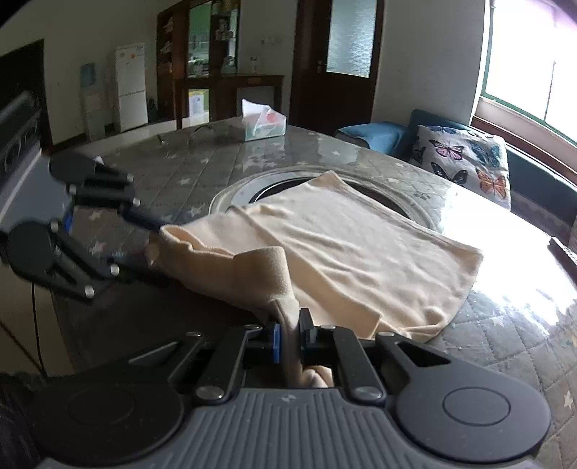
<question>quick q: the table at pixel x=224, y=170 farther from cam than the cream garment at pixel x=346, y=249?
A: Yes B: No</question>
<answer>A</answer>
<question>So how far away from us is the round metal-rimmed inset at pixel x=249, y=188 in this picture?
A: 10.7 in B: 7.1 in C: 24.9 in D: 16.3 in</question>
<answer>D</answer>
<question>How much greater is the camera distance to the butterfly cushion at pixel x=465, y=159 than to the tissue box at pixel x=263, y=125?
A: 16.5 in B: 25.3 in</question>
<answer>B</answer>
